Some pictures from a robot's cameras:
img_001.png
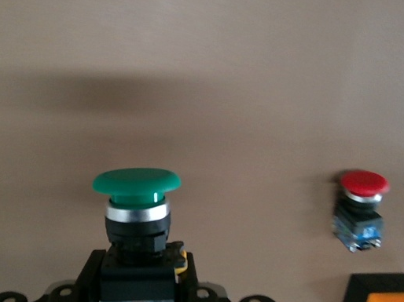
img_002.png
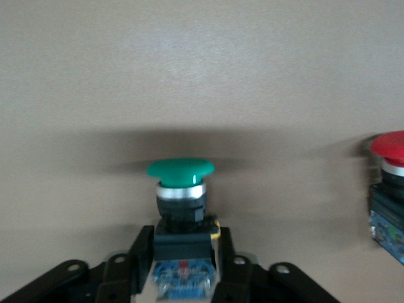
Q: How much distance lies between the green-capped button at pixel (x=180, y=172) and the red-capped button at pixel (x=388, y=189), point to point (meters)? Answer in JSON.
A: {"estimate_m": 0.125}
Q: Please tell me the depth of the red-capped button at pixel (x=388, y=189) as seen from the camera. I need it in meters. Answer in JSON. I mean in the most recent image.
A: {"estimate_m": 0.145}
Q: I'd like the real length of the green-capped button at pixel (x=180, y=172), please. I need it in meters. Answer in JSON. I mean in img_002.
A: {"estimate_m": 0.039}
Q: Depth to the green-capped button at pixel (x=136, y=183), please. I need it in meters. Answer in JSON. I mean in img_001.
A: {"estimate_m": 0.140}
